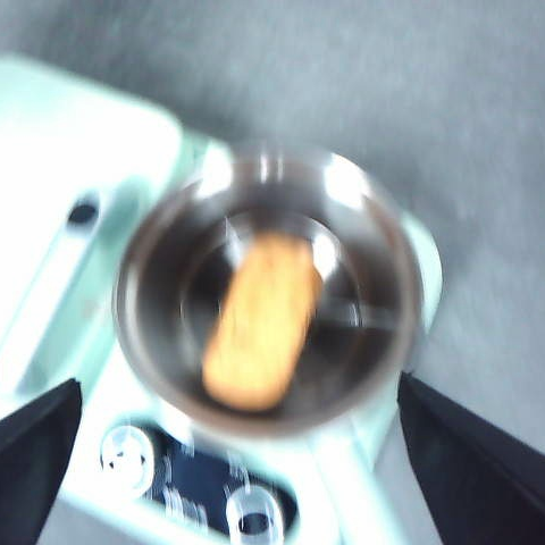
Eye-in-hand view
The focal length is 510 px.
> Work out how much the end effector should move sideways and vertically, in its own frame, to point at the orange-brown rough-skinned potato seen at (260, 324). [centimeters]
Move the gripper 1 centimetre right and 4 centimetres down.
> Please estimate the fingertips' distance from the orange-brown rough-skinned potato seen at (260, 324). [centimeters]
Looks like 13 centimetres.
